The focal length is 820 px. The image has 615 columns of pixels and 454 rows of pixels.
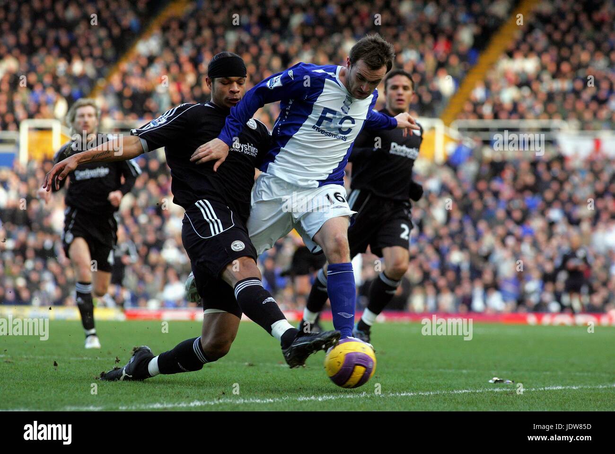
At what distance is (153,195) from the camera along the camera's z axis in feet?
69.8

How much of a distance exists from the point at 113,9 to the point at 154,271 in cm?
1314

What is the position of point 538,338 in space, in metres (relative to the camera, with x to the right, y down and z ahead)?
(3.73, 1.79, 13.15)

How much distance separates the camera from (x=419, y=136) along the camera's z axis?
29.9 feet

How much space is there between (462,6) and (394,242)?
73.1 feet

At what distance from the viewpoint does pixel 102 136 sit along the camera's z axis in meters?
8.04

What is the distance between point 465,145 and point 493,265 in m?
4.38

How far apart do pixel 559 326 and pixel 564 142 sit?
7.48 metres

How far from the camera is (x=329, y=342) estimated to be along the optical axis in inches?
181

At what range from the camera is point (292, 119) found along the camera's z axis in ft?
19.4

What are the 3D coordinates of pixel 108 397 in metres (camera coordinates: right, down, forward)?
(-1.20, 1.03, 4.91)

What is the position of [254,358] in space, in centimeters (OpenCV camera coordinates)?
(-55, 136, 845)

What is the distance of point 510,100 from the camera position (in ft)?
79.6

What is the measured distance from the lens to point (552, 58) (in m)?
26.0

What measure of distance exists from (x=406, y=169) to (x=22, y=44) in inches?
843

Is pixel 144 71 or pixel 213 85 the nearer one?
pixel 213 85

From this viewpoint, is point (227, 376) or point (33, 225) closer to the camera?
point (227, 376)

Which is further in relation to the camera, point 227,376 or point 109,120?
point 109,120

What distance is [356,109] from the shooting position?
5.92m

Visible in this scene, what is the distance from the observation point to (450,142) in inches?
934

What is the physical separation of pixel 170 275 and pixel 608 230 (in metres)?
10.9
